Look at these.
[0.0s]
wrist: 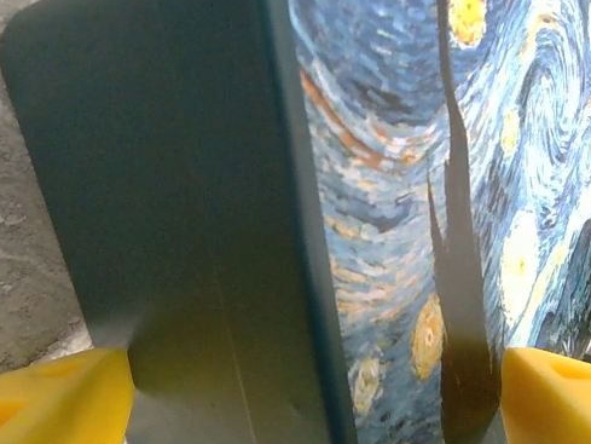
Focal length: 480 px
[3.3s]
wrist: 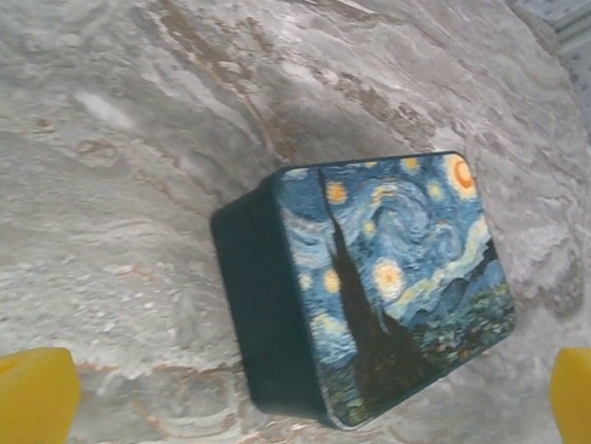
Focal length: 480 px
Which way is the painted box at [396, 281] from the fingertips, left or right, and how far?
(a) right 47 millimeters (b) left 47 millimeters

a

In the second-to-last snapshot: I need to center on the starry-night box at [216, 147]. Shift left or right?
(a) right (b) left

b

